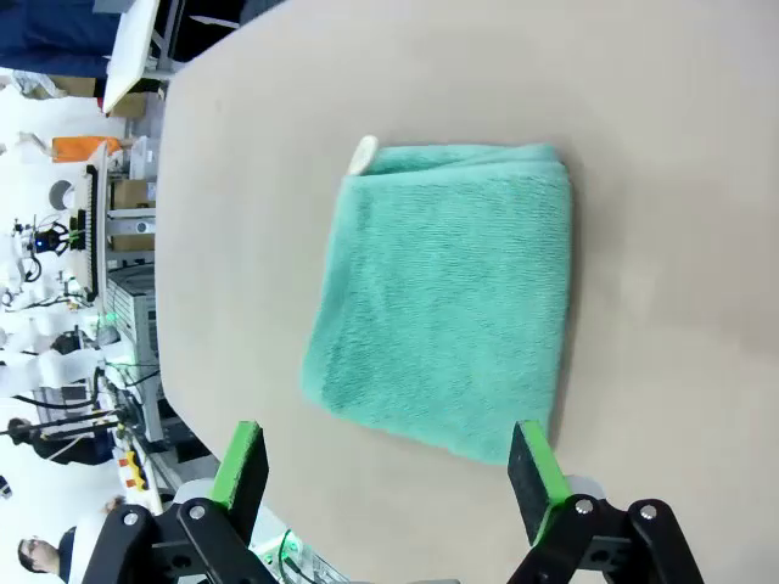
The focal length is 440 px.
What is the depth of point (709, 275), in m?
0.17
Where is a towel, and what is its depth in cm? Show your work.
Location: (444, 298)
Opposite edges: (417, 440), (477, 145)
Size in pixels = √((477 − 417)² + (440 − 145)²) = 301 px
Physical size ≈ 19.4 cm
Depth = focal length × physical size / size in pixels = 440 × 19.4 / 301 = 28.4 cm
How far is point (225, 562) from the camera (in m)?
0.08
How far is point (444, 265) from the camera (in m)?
0.27
